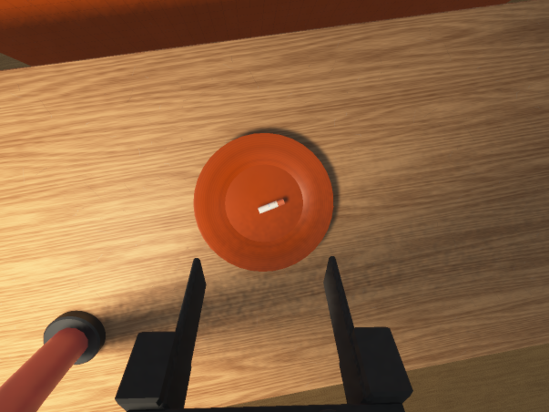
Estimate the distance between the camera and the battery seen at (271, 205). 43.0 centimeters
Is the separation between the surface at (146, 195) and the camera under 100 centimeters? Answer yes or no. Yes
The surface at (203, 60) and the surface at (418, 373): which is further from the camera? The surface at (418, 373)
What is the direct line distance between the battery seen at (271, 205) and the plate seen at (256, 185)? 4.1 centimeters
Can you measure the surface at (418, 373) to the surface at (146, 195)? 189.1 centimeters
